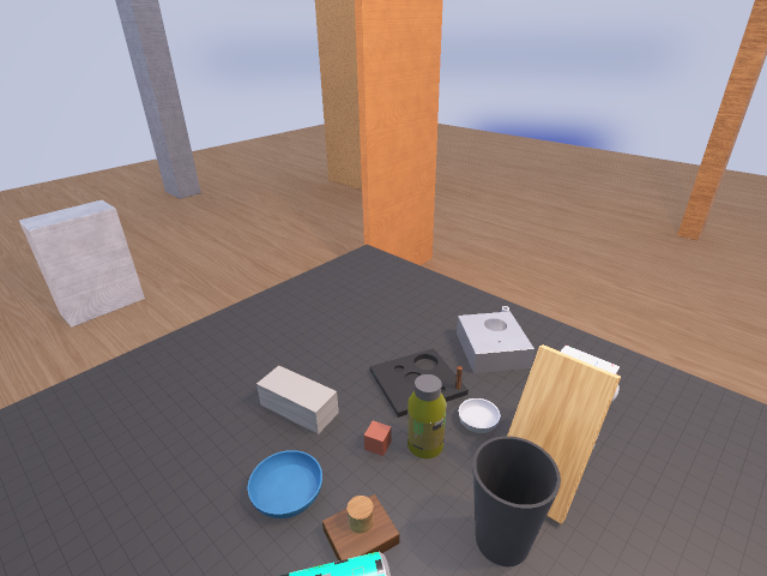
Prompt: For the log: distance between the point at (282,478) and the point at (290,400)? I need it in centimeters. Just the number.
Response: 9.5

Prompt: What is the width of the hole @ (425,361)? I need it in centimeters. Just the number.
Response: 3.6

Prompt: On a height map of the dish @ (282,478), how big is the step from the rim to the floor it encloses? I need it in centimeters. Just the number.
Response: 1.6

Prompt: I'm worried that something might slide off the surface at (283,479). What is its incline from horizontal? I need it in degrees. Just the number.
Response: 0

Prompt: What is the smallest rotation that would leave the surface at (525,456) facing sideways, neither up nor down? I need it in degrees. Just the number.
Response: 6

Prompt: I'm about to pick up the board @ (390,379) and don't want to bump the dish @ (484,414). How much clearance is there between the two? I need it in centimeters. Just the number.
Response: 2.0

